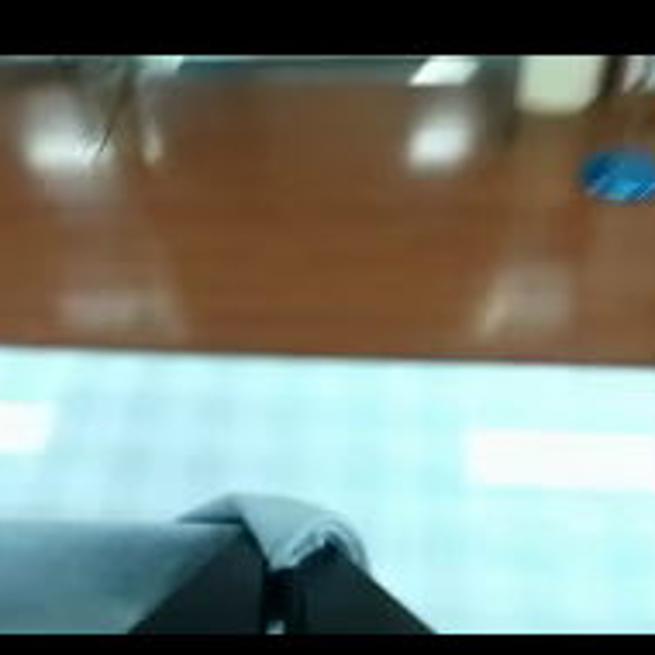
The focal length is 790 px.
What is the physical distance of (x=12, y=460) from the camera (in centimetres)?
79.8

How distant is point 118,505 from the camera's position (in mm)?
758

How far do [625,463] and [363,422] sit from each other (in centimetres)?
25.9

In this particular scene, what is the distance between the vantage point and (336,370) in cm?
88.6

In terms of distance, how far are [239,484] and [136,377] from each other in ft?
0.640

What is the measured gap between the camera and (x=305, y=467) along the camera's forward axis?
78.9cm

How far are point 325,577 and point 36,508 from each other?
678mm

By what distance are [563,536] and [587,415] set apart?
0.155 m

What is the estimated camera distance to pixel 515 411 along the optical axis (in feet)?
2.763

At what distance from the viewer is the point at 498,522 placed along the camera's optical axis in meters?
0.742

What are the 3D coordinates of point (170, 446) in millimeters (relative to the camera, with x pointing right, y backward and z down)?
(-163, -809, 124)

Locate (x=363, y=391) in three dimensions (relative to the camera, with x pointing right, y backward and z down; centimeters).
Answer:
(3.9, -86.2, 7.0)

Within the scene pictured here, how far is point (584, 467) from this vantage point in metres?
0.790

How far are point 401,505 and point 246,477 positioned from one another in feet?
0.510

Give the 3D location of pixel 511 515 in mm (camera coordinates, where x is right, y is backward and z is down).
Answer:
(174, -749, 178)

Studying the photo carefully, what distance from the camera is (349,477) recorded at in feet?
2.556

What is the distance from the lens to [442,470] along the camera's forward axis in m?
0.786

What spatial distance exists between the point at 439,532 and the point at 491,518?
52mm
